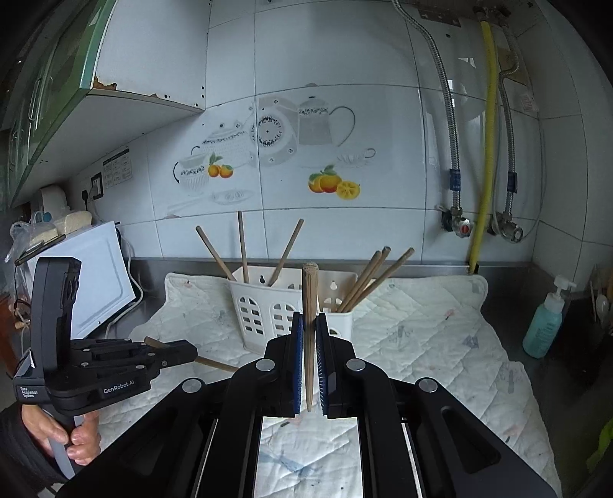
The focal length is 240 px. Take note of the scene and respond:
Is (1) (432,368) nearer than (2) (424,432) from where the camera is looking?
No

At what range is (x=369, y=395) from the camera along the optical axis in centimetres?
6.2

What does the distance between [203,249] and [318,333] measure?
519 millimetres

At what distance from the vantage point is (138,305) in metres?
0.571

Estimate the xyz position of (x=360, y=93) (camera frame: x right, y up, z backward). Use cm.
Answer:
(10.5, 31.7, -35.8)

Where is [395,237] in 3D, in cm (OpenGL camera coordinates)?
(18.1, 4.7, -45.1)

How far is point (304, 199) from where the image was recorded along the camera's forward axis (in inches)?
18.09

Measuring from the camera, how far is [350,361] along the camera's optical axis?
79mm

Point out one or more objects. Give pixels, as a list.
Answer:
- soap bottle (544, 326)
- white appliance (88, 284)

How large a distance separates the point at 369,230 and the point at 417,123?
0.784 ft

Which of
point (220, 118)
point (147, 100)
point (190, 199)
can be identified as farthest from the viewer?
point (190, 199)

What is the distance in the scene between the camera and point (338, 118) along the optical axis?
38.7 centimetres

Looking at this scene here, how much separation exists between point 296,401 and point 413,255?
45.3 cm

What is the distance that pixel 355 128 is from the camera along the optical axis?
1.272ft

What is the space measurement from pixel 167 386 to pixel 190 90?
56.5cm

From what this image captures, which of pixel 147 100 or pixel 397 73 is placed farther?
pixel 397 73

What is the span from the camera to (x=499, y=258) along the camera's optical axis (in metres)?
0.406

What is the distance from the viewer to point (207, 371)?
34.6cm
